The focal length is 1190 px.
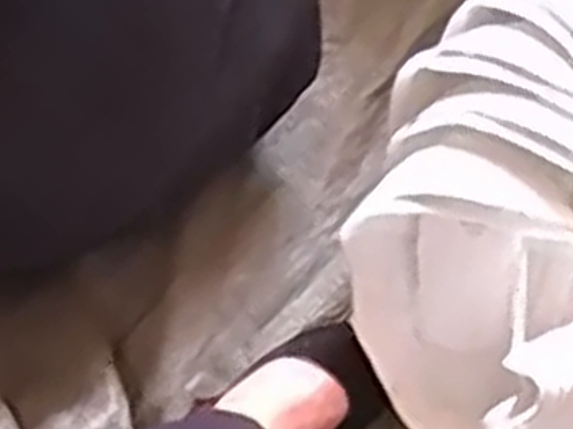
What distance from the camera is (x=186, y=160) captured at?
939mm

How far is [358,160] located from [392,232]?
142mm

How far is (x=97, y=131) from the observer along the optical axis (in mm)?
939

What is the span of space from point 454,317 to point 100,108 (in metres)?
0.320

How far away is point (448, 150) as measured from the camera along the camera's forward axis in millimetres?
912

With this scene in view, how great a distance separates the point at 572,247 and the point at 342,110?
26.4 cm

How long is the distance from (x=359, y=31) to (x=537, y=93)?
223mm

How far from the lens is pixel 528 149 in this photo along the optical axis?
0.913m

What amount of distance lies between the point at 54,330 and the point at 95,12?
250 millimetres

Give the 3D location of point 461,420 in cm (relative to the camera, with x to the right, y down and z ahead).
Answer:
(13.2, 15.5, 90.7)

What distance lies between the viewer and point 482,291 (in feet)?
2.992

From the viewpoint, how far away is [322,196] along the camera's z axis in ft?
3.345

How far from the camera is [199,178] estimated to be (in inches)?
37.76

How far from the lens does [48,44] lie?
3.055ft

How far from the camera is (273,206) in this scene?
101.9cm

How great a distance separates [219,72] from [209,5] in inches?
2.06

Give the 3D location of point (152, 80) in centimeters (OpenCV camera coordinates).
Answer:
(-10.4, -10.5, 92.7)

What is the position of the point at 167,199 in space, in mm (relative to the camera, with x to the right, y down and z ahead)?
(-94, -12, 951)
